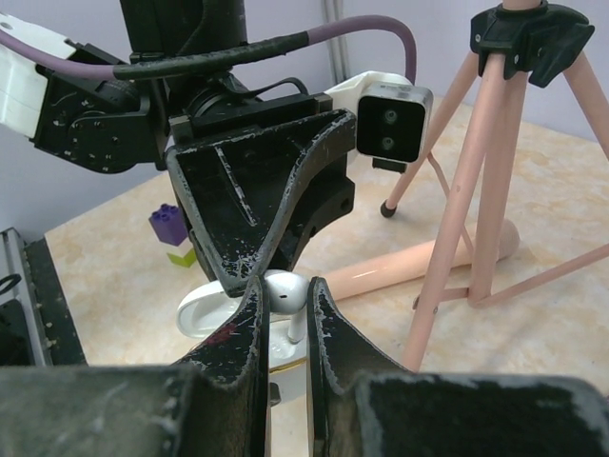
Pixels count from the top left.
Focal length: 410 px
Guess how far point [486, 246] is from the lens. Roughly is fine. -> Roughly 33 cm
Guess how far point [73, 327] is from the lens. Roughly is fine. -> Roughly 51 cm
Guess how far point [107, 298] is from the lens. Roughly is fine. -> Roughly 53 cm
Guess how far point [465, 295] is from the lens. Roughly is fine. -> Roughly 38 cm
